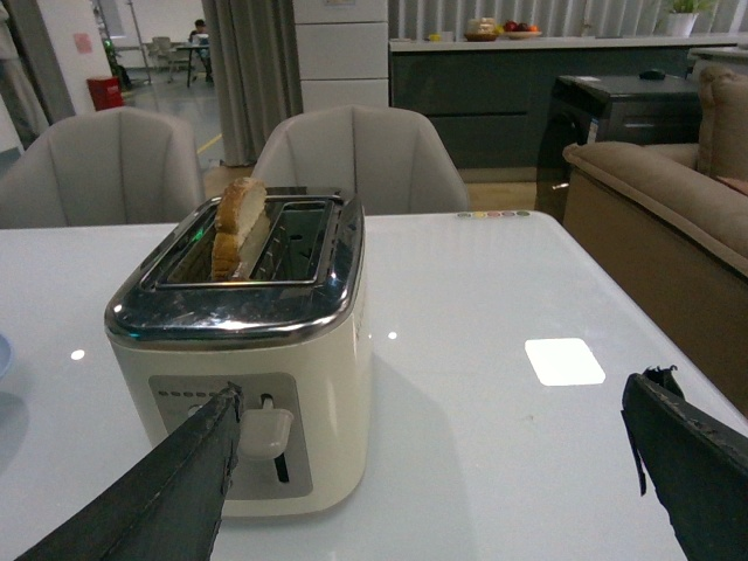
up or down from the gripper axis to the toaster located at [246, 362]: down
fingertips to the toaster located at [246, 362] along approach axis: 12.0 centimetres
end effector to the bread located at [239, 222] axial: 22.9 centimetres
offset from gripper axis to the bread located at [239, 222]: left: 10.5 centimetres / down: 5.5 centimetres
